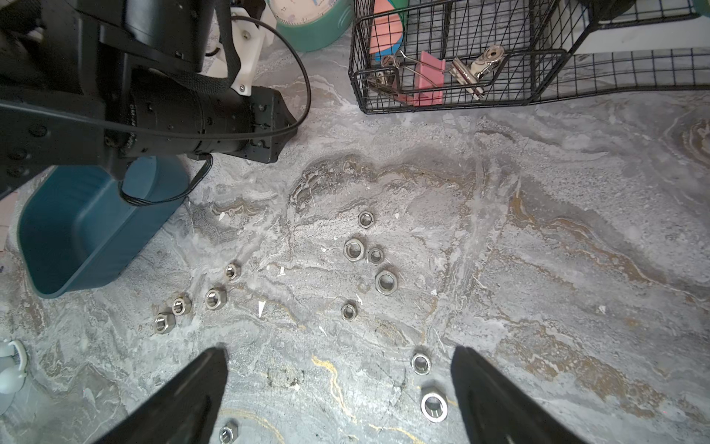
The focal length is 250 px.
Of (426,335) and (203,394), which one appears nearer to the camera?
(203,394)

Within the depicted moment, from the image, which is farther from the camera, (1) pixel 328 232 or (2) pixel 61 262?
(2) pixel 61 262

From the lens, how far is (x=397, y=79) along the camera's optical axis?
0.289 metres

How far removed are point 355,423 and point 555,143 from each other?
1.138 ft

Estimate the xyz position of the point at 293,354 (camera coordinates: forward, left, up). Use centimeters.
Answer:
(29.3, 5.5, -14.9)

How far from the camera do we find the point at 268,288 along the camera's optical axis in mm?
316

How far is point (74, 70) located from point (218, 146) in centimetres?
10.5

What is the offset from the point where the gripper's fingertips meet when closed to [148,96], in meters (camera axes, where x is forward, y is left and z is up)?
(0.061, 0.122, 0.123)

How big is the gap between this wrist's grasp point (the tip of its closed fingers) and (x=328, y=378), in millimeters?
217

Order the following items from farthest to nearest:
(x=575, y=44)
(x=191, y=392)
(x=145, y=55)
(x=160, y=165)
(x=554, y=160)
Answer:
(x=160, y=165), (x=554, y=160), (x=575, y=44), (x=145, y=55), (x=191, y=392)

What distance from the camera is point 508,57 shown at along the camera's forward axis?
0.781ft

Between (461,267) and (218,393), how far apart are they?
24.4 centimetres

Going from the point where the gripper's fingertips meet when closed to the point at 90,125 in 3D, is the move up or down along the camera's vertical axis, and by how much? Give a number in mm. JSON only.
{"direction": "up", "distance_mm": 97}

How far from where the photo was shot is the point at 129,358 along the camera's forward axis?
354 millimetres

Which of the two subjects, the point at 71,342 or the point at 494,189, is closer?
the point at 494,189

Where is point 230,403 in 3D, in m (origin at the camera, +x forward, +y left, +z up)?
(0.303, 0.135, -0.210)

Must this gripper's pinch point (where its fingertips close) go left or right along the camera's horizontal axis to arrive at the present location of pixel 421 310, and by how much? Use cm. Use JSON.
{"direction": "right", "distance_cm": 8.6}

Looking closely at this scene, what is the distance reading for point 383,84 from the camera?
293mm

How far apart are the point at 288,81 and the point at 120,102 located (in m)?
0.258

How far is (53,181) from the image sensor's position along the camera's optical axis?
370 mm

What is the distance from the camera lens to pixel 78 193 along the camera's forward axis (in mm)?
402

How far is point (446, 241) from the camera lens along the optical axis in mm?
270

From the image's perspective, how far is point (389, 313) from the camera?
273 mm

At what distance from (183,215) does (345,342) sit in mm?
290

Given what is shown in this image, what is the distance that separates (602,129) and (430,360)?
28.0cm

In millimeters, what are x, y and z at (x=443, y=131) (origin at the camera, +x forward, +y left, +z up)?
(291, -121, 96)

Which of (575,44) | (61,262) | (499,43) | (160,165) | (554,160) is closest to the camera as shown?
(575,44)
